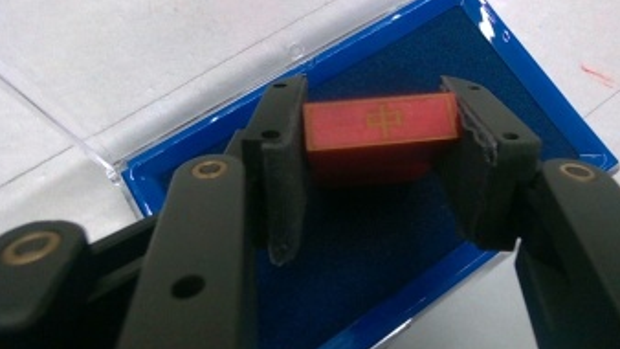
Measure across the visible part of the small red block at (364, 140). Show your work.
Physical span: about 3.5 cm
Endpoints: (304, 146), (460, 133)
Span in pixels = sqrt((460 - 304)^2 + (146 - 133)^2) = 157 px
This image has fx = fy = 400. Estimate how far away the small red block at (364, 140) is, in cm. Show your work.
Depth = focal length * physical span / span in pixels = 400 * 3.5 / 157 = 8.9 cm
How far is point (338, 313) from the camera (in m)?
0.111
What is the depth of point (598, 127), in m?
0.146
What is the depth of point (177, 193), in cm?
6.7
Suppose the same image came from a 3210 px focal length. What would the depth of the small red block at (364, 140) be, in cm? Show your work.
Depth = focal length * physical span / span in pixels = 3210 * 3.5 / 157 = 71.6 cm
